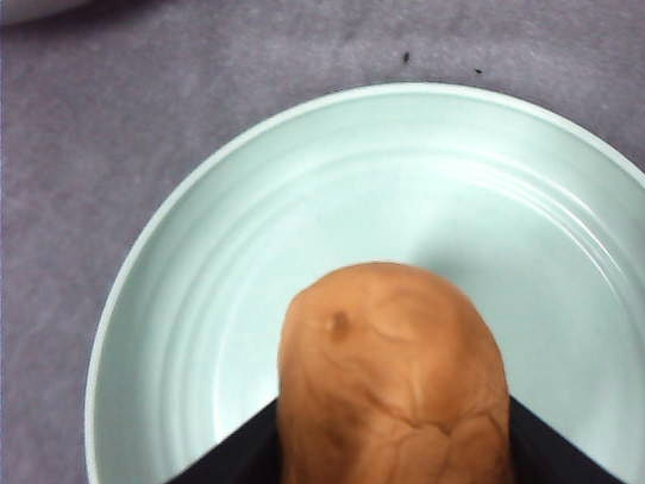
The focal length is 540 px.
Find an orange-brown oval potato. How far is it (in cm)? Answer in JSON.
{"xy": [398, 481], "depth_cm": 8.9}
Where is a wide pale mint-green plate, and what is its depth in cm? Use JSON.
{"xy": [464, 183], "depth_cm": 18.8}
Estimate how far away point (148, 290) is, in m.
0.176
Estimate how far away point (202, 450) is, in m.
0.179
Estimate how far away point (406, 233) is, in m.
0.188
